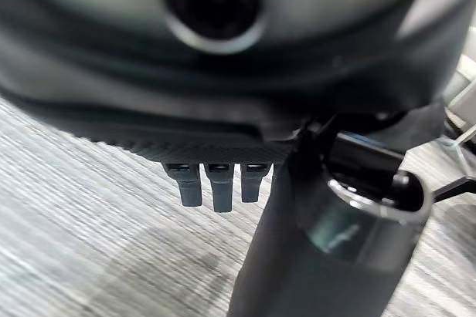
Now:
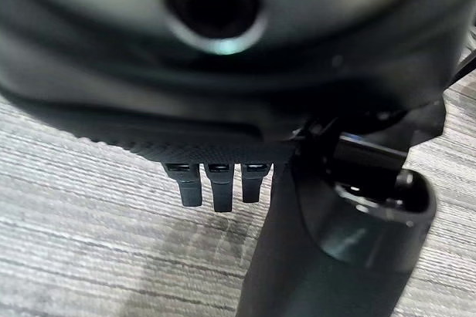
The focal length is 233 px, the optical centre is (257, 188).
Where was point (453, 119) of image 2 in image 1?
hidden
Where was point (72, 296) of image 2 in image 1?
out of view
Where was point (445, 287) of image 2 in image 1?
out of view
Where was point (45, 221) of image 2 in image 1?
out of view
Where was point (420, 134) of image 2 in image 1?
on the gripper
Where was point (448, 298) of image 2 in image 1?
out of view
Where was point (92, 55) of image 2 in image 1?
on the gripper
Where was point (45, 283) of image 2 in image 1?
out of view
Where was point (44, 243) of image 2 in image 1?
out of view
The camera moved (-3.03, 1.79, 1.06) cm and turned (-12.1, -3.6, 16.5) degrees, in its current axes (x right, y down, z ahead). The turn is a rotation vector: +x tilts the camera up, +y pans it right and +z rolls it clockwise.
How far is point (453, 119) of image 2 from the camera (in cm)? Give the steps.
In image 1: hidden, so can't triangulate
Estimated depth ≈ 51.0 cm
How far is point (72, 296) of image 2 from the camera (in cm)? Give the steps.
In image 1: out of view, so can't triangulate
Estimated depth ≈ 15.7 cm
